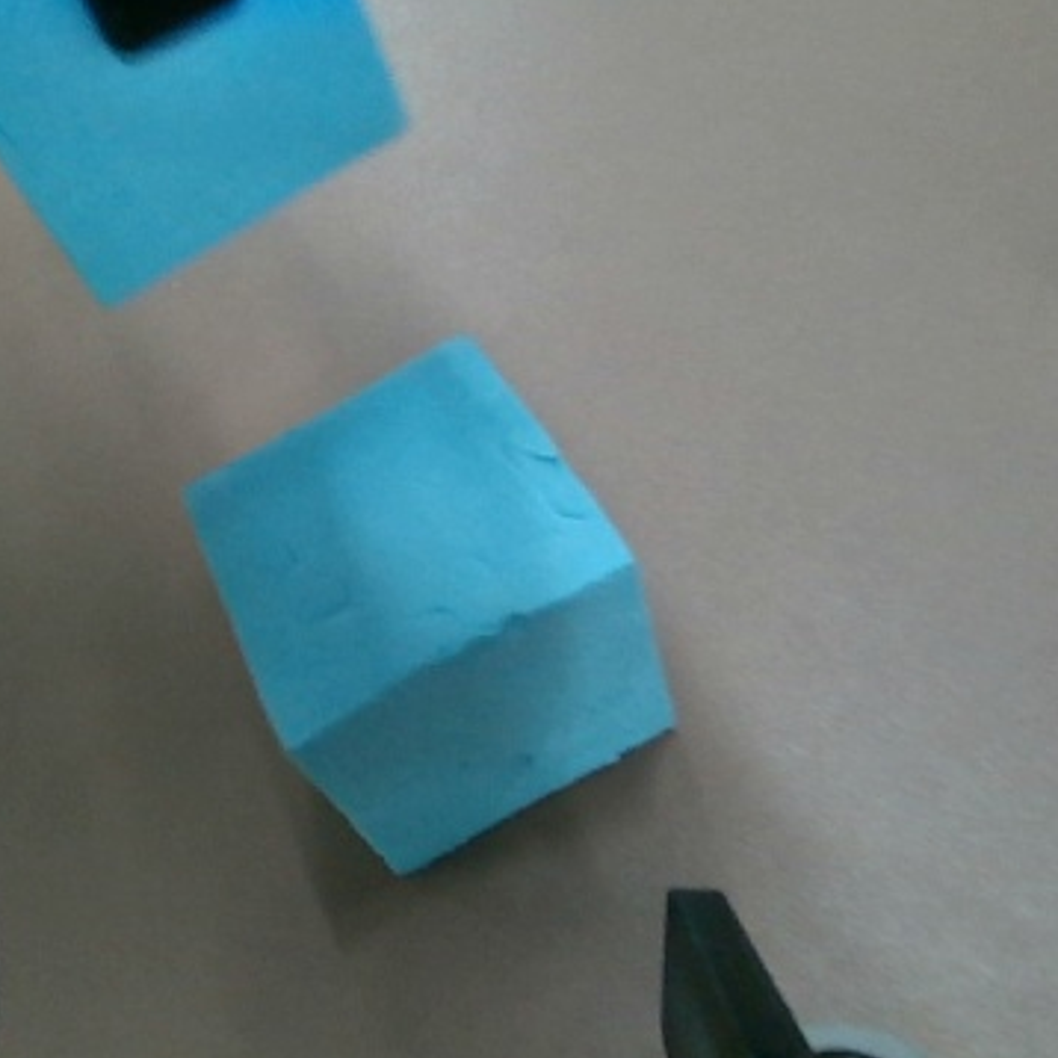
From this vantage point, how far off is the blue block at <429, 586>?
I'd say 18 cm.
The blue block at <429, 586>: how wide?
It measures about 6 cm.
